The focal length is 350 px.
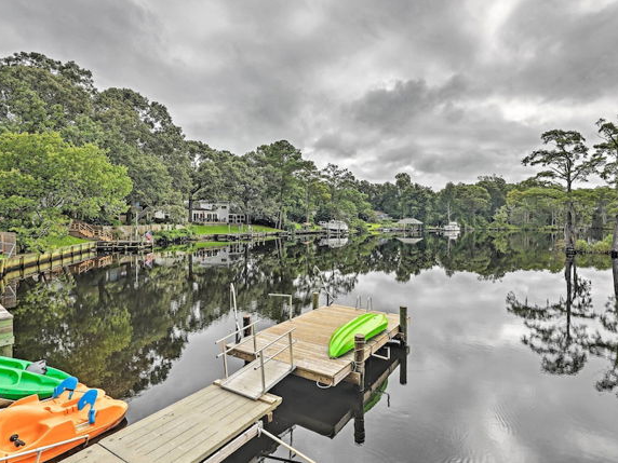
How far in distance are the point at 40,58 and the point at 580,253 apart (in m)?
69.9

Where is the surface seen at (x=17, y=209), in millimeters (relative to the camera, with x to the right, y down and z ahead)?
(-20505, -1522, 25397)

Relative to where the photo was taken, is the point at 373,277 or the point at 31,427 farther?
the point at 373,277

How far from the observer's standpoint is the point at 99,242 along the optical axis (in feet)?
127

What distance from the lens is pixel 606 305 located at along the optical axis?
15411 mm

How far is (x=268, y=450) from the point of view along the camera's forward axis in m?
6.21

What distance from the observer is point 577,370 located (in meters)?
9.36

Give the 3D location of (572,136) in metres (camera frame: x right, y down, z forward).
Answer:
(23.71, -8.56, 30.41)

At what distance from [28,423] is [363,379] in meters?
6.18

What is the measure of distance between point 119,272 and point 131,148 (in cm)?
2570

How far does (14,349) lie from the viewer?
35.2 ft

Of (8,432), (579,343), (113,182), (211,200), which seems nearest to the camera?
(8,432)

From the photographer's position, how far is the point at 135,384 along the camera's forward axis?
8.66 metres

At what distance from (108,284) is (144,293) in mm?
3711

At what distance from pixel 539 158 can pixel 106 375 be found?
37.1 metres

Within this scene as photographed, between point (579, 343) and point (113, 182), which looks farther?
point (113, 182)

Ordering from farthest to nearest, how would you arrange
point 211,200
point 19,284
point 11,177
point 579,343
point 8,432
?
point 211,200 → point 11,177 → point 19,284 → point 579,343 → point 8,432

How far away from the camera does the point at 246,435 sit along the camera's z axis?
5910mm

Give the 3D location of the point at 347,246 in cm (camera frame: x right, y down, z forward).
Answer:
(536, 210, 4805)

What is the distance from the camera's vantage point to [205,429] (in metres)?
5.62

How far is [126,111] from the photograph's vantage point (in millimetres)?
54501

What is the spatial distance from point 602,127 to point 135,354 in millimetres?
38668
